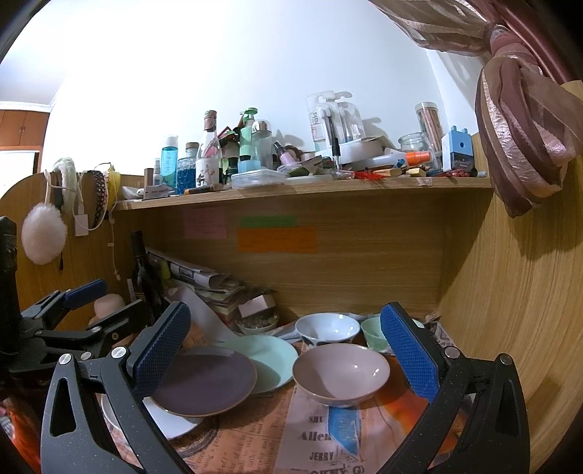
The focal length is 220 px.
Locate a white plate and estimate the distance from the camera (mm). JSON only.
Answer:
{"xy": [171, 419], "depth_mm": 233}

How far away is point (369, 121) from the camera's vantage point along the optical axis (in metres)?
0.463

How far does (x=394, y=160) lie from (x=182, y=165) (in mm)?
393

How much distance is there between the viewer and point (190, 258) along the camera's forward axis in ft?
2.090

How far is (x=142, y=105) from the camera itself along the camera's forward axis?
62.2cm

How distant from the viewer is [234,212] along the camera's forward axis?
0.575 metres

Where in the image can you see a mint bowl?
(374, 334)

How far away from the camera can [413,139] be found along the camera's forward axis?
1.100ft

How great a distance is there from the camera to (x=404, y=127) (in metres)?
0.441

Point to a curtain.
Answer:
(521, 128)

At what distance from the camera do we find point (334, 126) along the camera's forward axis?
435mm

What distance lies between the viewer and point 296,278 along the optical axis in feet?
1.830

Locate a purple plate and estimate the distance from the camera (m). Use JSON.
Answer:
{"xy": [204, 383], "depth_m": 0.318}

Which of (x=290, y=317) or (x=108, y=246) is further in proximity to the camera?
(x=290, y=317)

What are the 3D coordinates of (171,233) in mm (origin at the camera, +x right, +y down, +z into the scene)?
(-355, -24, 642)

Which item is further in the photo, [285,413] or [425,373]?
[285,413]

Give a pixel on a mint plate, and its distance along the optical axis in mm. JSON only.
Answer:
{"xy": [273, 354], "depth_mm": 441}

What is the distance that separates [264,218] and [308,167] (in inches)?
10.27

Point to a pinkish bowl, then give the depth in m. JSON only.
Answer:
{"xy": [341, 372], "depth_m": 0.360}

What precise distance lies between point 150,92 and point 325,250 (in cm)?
85.1

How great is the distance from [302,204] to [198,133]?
15.09 inches

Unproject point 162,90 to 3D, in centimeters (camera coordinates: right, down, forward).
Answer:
(-44.4, -54.4, 58.9)

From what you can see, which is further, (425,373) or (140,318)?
(140,318)
